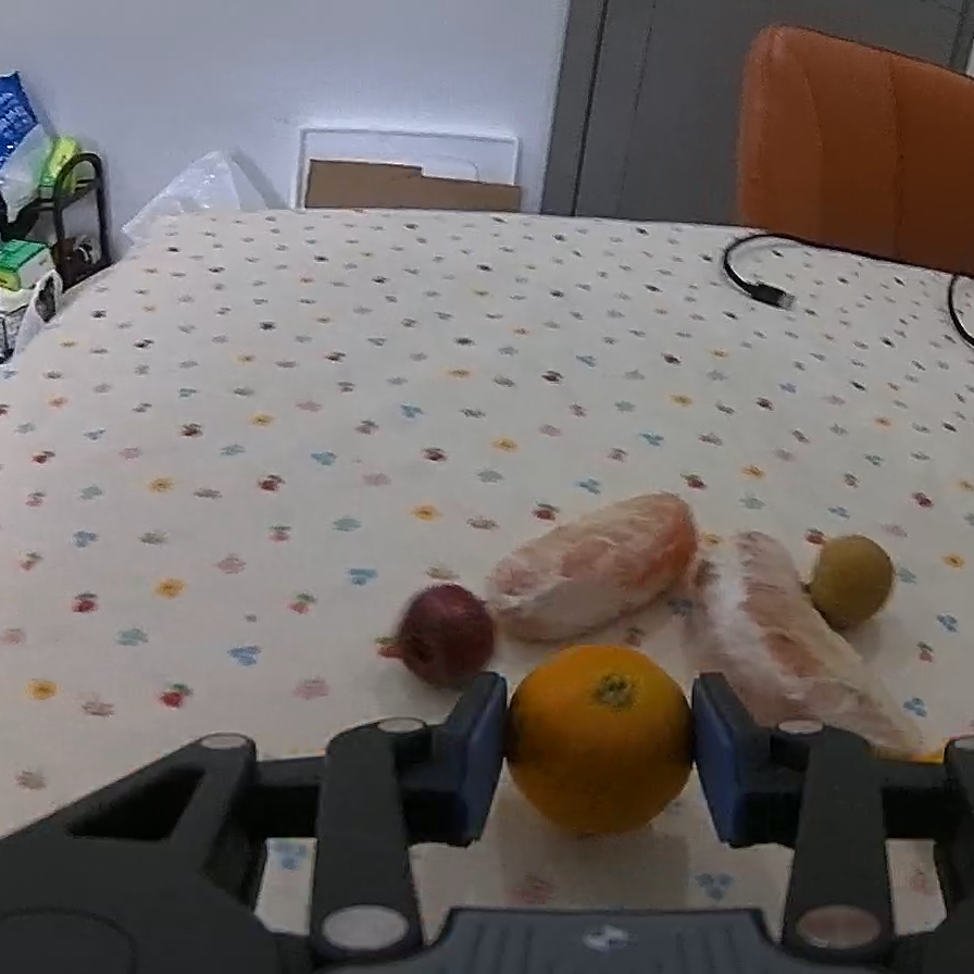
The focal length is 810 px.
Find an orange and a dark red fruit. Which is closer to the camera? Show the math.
Orange: at (599, 737), depth ~ 13.1 cm
Dark red fruit: at (450, 634), depth ~ 18.3 cm
Comparison: 13.1 < 18.3
Closer to the camera: orange
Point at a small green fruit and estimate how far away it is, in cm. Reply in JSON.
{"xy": [849, 579], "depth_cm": 22.3}
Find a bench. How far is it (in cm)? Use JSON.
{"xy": [233, 449], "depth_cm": 25.6}
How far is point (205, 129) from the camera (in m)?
1.438
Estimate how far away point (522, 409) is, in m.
0.301
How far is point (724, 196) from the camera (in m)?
1.661
